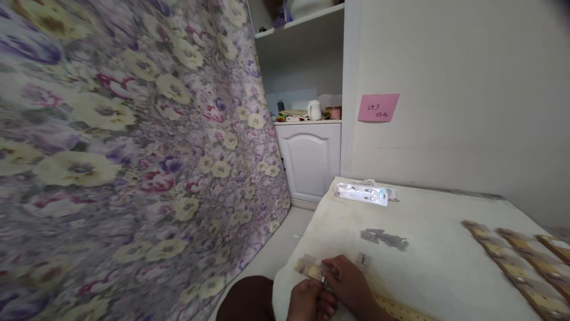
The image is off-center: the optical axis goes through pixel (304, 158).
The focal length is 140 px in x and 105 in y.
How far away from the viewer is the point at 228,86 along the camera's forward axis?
628 millimetres

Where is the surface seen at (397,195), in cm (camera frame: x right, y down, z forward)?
(42.7, 22.3, 66.2)

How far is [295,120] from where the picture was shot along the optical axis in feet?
2.77

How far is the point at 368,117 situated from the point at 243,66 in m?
0.64

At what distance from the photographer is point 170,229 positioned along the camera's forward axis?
0.46 m

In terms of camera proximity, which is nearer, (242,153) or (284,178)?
(242,153)

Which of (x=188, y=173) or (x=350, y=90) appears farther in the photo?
(x=350, y=90)

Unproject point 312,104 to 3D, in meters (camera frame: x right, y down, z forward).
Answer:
(0.047, -0.395, 0.786)

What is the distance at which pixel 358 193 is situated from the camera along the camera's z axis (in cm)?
65.4

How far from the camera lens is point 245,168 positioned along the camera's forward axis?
78.6 cm

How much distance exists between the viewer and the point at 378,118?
636 mm

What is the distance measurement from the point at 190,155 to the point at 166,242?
38.5cm

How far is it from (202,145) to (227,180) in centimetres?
24.0

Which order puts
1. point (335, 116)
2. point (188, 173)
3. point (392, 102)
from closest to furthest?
point (188, 173)
point (392, 102)
point (335, 116)

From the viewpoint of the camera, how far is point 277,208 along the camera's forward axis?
1063mm

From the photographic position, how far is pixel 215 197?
61.5cm

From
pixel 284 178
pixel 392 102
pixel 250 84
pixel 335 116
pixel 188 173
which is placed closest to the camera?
pixel 188 173

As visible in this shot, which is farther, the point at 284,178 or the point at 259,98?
the point at 284,178

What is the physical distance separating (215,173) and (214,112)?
33.0 centimetres

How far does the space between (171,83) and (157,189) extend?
1.396ft

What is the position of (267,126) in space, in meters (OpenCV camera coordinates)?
(-0.200, -0.238, 0.795)

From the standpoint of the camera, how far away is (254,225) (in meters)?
0.90

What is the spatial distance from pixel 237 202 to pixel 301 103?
1056 millimetres
